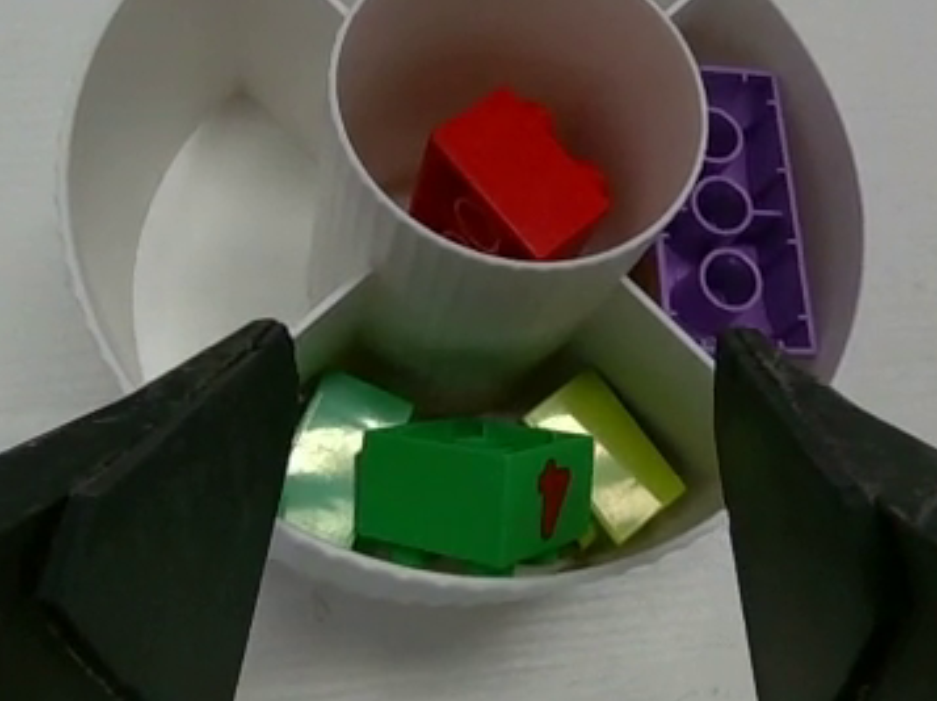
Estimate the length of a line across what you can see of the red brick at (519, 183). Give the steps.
Physical size ≈ 3.4 cm
Edges: (431, 139), (597, 222)
Size in the image = sqrt((597 - 431)^2 + (222 - 139)^2) = 186 px
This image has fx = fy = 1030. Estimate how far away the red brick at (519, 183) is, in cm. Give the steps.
Depth = focal length * physical size / size in the image = 1030 * 3.4 / 186 = 18.8 cm
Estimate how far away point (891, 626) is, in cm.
7.4
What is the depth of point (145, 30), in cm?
19.5
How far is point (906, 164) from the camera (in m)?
0.329
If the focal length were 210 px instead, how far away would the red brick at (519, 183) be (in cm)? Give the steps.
Depth = focal length * physical size / size in the image = 210 * 3.4 / 186 = 3.8 cm
